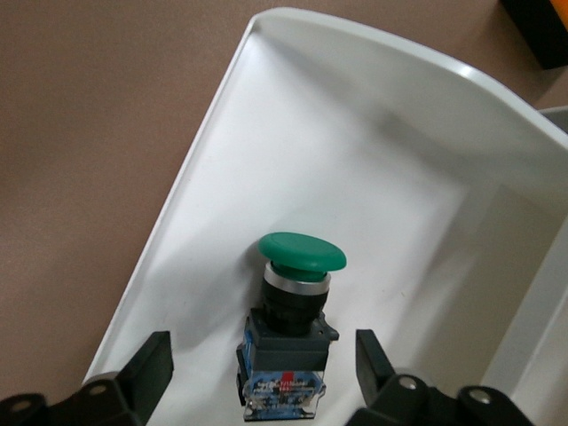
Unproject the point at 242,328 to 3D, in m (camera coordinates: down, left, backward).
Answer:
(0.055, 0.021, -0.166)

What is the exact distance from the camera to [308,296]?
0.137m

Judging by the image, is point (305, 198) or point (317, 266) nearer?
point (317, 266)

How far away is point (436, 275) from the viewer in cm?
18.7

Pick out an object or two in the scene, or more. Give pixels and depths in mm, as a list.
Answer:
- drawer (354, 151): 164 mm
- green-capped button (297, 310): 139 mm

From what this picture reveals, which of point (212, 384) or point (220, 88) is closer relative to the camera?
point (220, 88)

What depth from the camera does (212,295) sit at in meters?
0.158

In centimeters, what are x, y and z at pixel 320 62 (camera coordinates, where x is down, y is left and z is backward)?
(-6.6, -1.5, -14.8)

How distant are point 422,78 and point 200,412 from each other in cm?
18.2

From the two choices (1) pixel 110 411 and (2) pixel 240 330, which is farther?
(2) pixel 240 330

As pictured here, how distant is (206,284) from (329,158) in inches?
3.20

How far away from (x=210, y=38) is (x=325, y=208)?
0.453 feet

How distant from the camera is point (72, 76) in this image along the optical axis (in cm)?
20.3

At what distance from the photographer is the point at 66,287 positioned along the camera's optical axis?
22.2 centimetres

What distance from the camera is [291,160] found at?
15.6 centimetres

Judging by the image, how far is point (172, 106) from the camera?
21.9cm

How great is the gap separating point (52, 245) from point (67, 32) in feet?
0.422

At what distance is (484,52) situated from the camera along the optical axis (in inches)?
10.48
